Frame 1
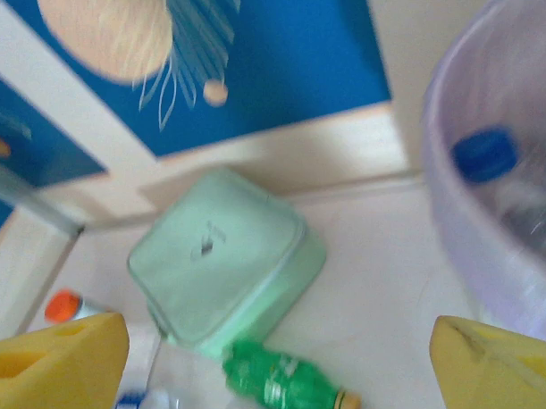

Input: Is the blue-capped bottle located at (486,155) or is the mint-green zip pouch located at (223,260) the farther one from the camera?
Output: The mint-green zip pouch
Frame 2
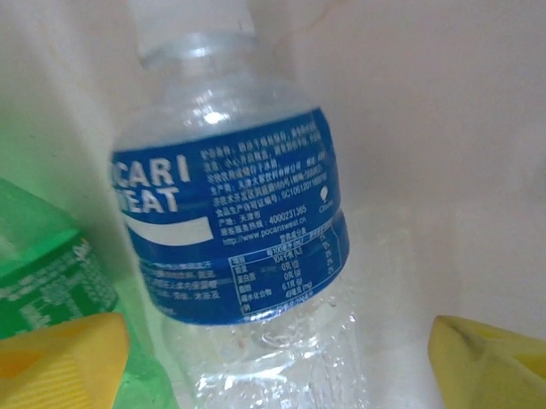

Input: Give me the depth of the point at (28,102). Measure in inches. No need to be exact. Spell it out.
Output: Five inches
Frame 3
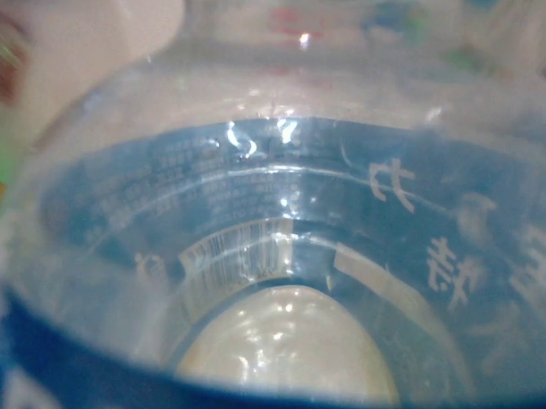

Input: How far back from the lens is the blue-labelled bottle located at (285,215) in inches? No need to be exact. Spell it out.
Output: Eight inches
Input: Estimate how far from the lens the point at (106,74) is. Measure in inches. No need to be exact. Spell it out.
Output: Eight inches
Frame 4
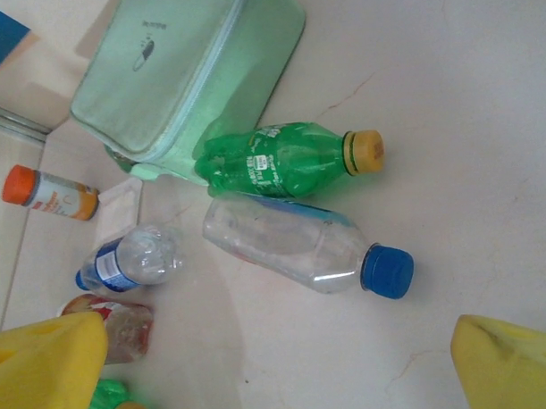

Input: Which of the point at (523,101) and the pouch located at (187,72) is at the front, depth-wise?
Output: The point at (523,101)
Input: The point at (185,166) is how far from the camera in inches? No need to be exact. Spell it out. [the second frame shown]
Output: Three inches
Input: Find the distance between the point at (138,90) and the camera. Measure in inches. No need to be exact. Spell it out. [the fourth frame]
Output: Fourteen inches
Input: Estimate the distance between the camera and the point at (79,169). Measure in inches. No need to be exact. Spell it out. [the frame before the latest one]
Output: Seven inches
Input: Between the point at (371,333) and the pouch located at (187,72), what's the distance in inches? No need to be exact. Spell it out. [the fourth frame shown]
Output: Ten inches
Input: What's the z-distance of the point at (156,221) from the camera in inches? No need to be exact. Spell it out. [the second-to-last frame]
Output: Seven inches
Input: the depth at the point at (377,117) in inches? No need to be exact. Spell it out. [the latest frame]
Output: Eleven inches
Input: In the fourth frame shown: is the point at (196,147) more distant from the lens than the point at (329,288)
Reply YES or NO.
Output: YES
